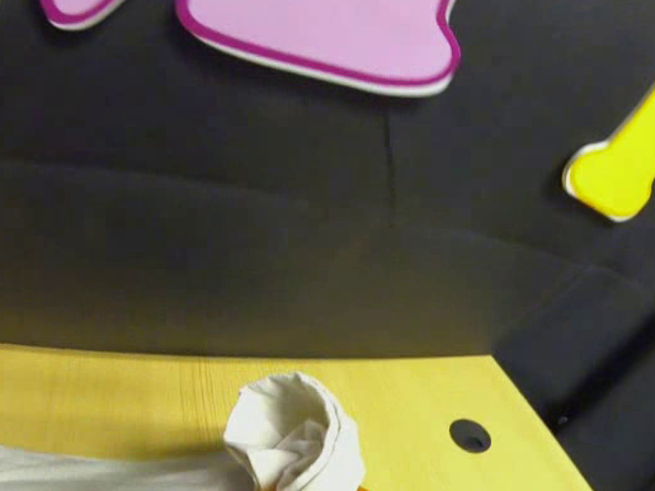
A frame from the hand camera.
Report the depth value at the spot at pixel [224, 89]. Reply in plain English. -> The spot at pixel [224, 89] sits about 18.6 centimeters away.
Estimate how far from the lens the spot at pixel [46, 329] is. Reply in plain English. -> Its depth is about 28.2 centimeters.
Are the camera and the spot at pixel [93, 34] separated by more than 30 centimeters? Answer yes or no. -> no
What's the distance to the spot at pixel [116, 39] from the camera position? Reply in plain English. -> Roughly 14.9 centimeters.
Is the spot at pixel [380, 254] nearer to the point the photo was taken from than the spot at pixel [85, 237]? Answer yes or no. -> no
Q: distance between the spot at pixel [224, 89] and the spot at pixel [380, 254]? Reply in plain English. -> They're about 17.2 centimeters apart.
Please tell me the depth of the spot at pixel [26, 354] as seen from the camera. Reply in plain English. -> Looks like 31.0 centimeters.
